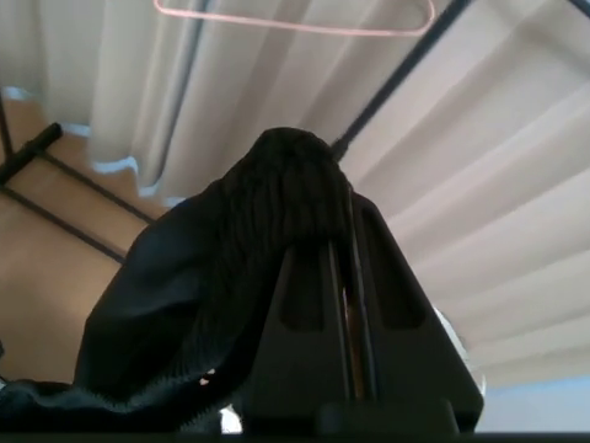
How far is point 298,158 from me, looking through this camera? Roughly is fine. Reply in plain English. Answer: In this image, the depth of point 298,158 is roughly 0.1 metres.
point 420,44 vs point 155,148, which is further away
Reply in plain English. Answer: Of point 420,44 and point 155,148, the more distant from the viewpoint is point 155,148.
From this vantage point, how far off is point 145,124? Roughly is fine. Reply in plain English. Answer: The range from the camera to point 145,124 is 1.2 metres.
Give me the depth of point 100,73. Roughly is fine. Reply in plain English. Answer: Looking through the camera, point 100,73 is about 1.1 metres away.
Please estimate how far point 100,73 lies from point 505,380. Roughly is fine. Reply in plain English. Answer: A straight line from point 100,73 to point 505,380 would be 1.6 metres long.
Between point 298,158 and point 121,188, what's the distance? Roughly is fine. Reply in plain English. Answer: distance from point 298,158 to point 121,188 is roughly 1.4 metres
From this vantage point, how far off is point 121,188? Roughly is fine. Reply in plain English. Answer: Point 121,188 has a depth from the camera of 1.4 metres.
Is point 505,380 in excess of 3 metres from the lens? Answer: No
